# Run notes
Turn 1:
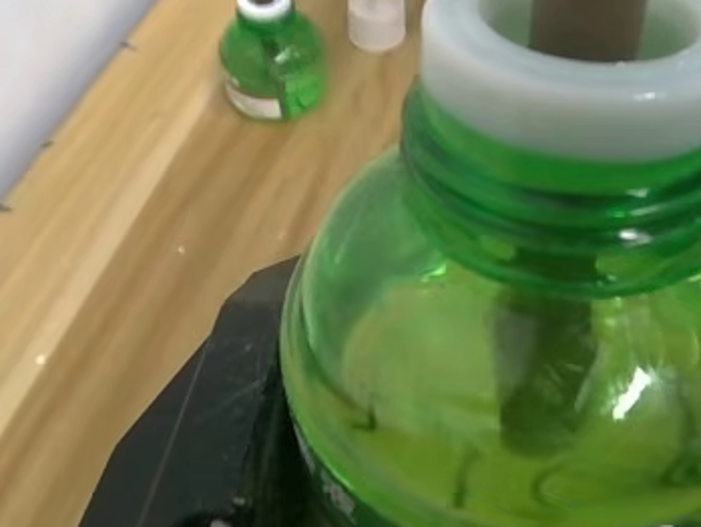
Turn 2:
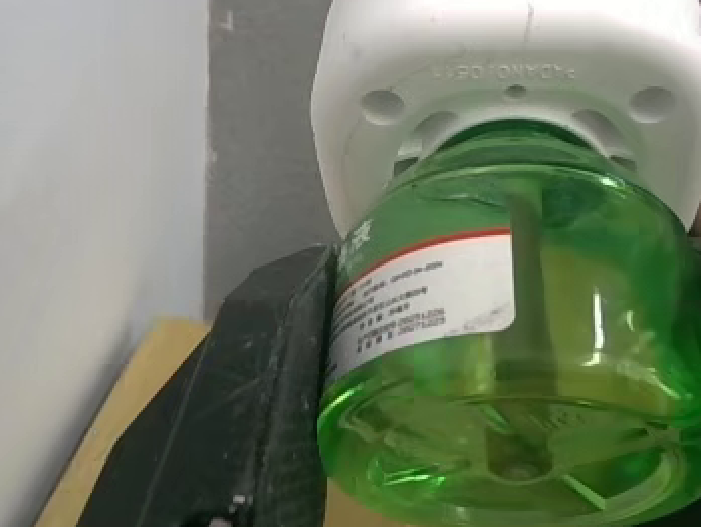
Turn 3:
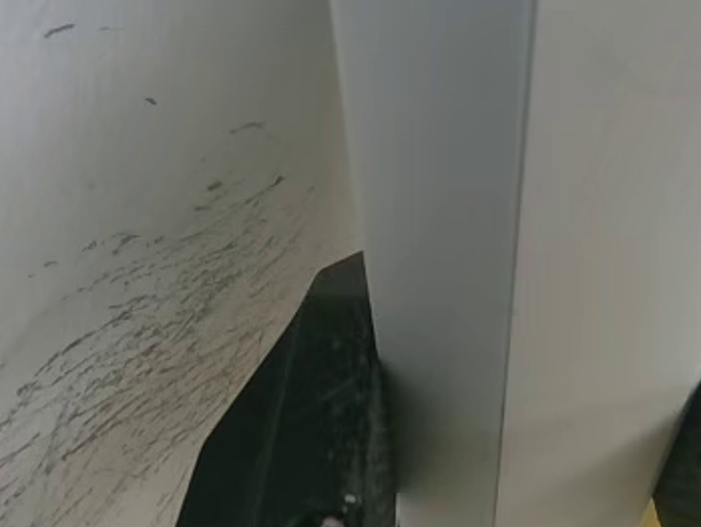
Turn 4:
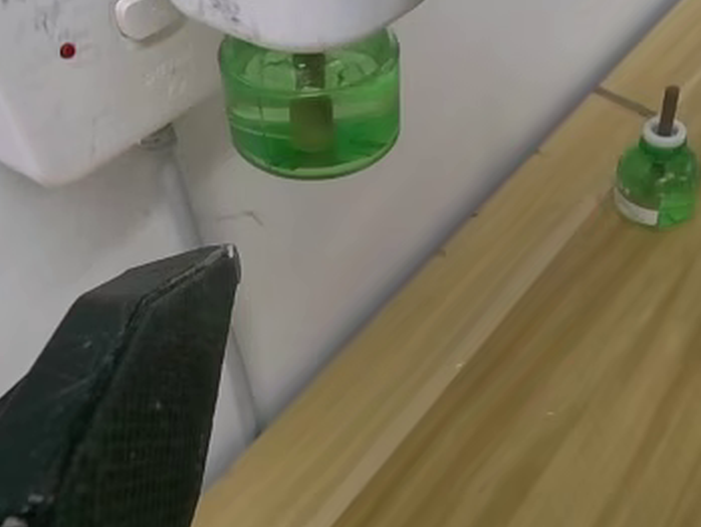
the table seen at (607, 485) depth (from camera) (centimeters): 30.1
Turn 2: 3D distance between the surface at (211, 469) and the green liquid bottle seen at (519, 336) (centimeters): 2.8
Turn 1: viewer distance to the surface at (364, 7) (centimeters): 35.9
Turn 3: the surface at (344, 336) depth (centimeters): 7.1
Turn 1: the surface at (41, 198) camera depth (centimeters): 33.1
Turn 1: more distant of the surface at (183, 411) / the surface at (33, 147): surface at (33, 147)
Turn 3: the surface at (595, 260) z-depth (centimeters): 5.5
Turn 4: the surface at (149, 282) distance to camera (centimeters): 8.7
